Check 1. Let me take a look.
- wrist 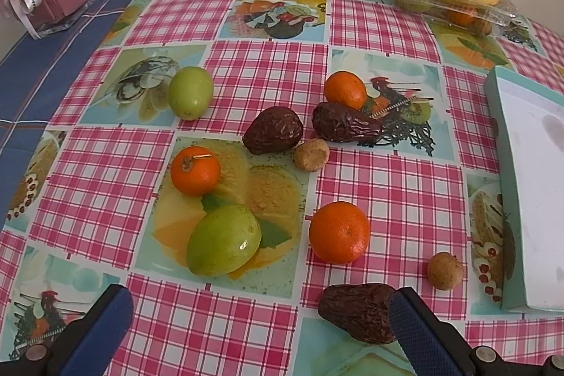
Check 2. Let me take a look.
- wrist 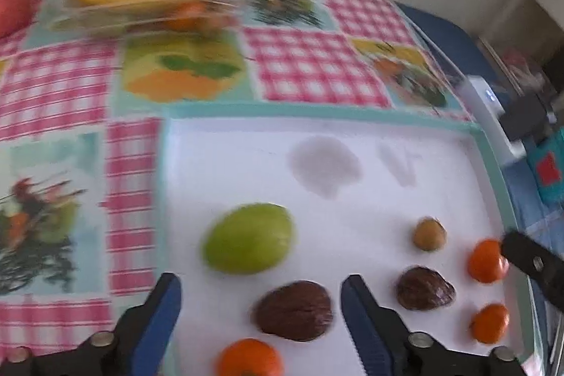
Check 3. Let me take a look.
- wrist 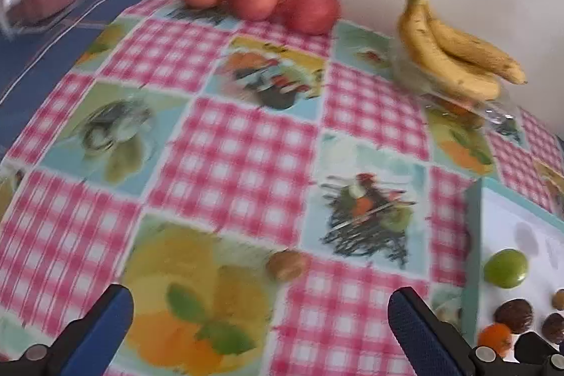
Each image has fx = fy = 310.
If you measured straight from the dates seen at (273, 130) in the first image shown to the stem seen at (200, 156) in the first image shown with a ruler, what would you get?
5.4 cm
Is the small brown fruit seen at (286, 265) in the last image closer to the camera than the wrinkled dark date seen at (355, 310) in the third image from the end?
no
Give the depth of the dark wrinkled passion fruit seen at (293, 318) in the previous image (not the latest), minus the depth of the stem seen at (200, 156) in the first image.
-4.9 cm
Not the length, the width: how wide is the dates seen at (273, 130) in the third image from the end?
4.3 cm
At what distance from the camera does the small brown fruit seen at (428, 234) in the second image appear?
19.2 cm
